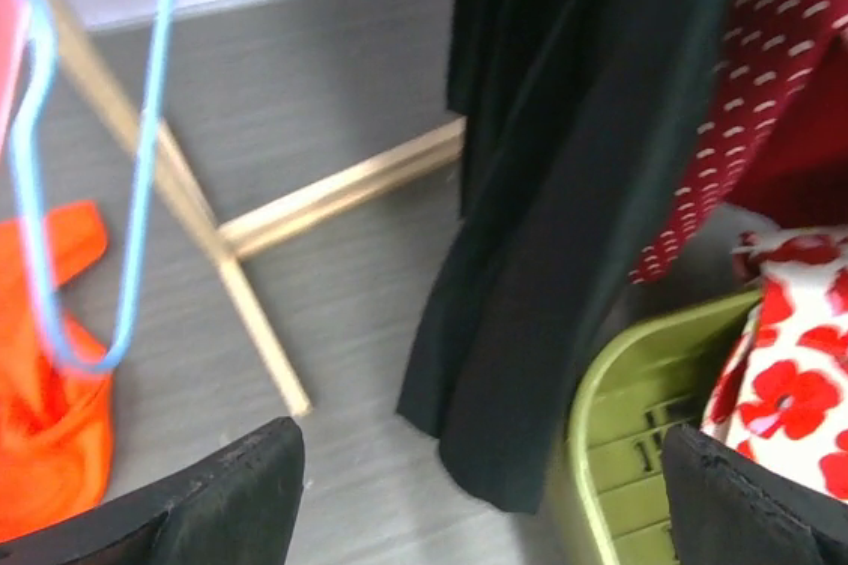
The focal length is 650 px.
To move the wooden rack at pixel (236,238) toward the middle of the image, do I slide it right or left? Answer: right
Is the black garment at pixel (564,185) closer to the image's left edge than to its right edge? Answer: no
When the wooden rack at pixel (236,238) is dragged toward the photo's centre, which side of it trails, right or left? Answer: left
